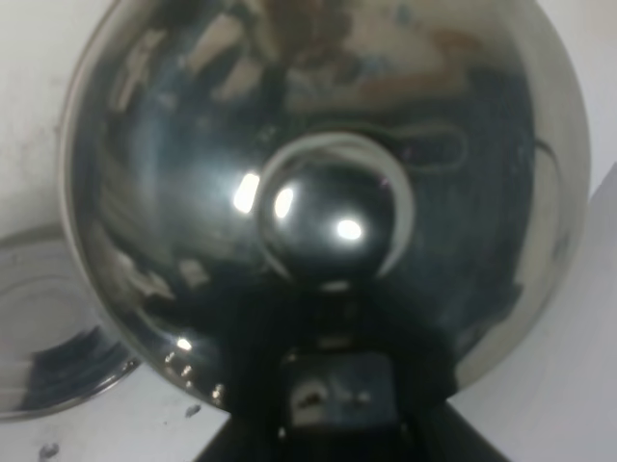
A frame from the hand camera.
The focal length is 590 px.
camera range to the spot at (44, 63) (millimetres) ... 170
camera range to the spot at (31, 210) (millimetres) ... 202
camera range to the spot at (20, 159) (millimetres) ... 186
camera range to the spot at (44, 66) (millimetres) ... 171
camera range to the spot at (40, 372) (millimetres) ... 240
camera range to the spot at (601, 120) (millimetres) ... 371
the spot at (537, 407) z distance from camera (millimetres) ... 481
line length the spot at (537, 407) to the spot at (31, 210) (millimetres) ... 422
